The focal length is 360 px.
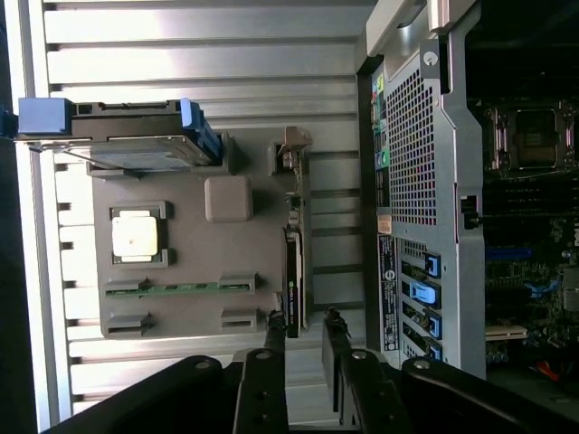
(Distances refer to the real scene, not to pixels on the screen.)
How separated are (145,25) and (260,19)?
11.7cm

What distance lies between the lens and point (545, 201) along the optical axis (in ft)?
1.191

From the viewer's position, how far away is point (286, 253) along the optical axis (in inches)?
11.41

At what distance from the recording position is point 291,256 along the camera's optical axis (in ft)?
0.950

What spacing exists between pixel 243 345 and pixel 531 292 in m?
0.301

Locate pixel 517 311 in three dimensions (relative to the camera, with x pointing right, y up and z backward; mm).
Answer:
(238, -94, -367)

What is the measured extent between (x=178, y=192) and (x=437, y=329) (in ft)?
0.862

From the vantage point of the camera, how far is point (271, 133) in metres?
0.362

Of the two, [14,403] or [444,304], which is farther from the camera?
[14,403]

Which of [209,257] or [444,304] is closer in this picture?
[444,304]

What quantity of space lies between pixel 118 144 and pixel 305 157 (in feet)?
0.638

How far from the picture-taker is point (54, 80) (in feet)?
1.167

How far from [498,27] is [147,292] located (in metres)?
0.402

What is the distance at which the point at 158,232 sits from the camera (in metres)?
0.345

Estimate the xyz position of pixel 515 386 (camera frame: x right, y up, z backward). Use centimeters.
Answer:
(21.7, -15.8, -33.7)

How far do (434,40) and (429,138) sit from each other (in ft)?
0.198

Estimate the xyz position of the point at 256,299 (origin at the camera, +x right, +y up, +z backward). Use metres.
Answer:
(-0.033, -0.081, -0.365)

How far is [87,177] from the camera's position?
1.180ft

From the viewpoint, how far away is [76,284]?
36.4 cm

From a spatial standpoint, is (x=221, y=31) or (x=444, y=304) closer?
(x=444, y=304)

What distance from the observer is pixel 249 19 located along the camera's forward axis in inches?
14.23
